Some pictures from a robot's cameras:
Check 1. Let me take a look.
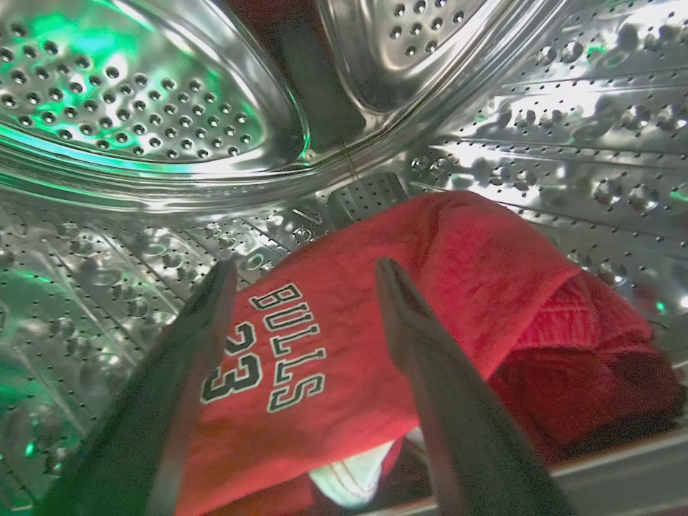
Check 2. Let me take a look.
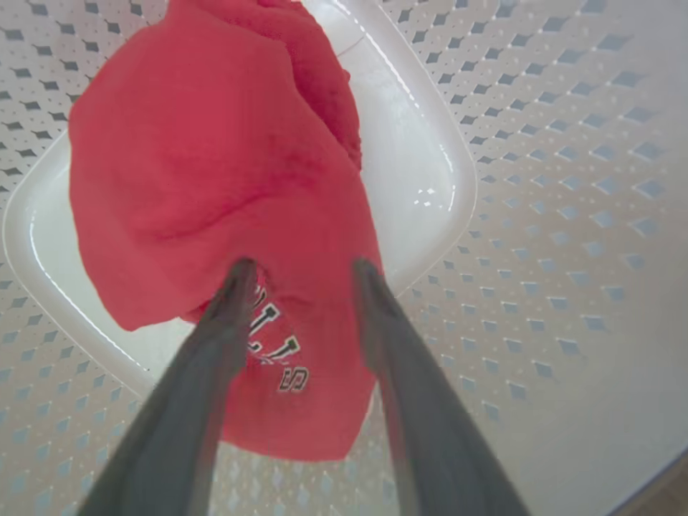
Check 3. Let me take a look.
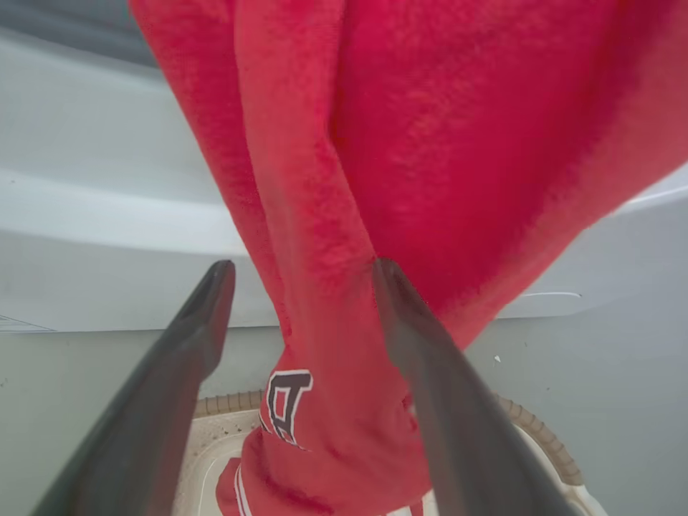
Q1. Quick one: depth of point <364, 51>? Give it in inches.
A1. approximately 3 inches

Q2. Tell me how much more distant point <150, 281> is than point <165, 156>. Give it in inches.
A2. approximately 3 inches

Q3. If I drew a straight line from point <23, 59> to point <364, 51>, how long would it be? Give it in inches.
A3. approximately 4 inches

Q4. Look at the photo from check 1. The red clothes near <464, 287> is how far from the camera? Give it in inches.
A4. approximately 6 inches

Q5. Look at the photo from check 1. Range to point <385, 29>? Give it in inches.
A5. approximately 10 inches

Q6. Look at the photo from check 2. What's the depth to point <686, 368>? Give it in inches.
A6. approximately 5 inches

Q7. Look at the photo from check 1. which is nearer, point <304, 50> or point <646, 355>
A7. point <646, 355>

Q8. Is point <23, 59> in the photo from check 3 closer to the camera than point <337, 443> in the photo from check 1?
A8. yes

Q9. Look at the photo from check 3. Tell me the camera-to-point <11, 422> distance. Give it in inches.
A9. approximately 13 inches

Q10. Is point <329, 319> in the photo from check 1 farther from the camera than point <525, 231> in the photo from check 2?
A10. no

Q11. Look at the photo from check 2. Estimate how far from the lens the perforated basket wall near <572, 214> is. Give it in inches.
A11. approximately 7 inches

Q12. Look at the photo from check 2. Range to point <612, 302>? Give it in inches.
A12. approximately 6 inches

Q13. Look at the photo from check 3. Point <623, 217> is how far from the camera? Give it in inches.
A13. approximately 7 inches

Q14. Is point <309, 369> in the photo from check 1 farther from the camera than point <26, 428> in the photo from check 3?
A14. no

